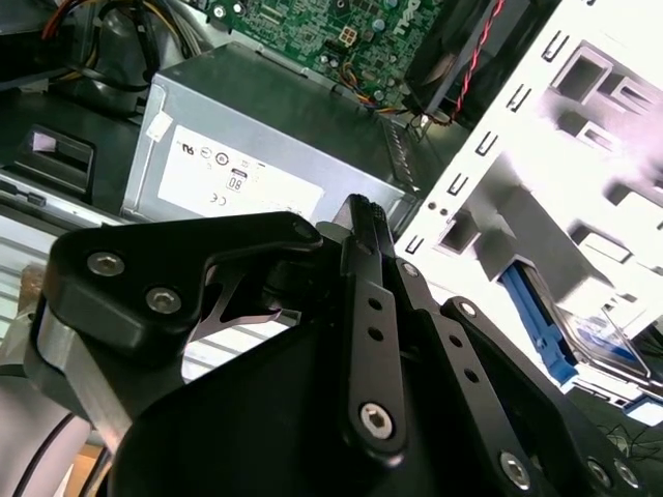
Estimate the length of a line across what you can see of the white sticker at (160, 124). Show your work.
Real span ≈ 1.4 cm
Edge pixels: (151, 138), (167, 114)
Span in pixels = √((167 - 151)² + (138 - 114)²) = 29 px
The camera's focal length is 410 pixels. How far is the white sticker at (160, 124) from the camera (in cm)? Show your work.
Distance = focal length × real span / span in pixels = 410 × 1.4 / 29 = 19.8 cm
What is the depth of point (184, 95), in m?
0.188
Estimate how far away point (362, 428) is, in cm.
6.1
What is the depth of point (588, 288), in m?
0.254
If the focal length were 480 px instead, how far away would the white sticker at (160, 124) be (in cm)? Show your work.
Distance = focal length × real span / span in pixels = 480 × 1.4 / 29 = 23.2 cm
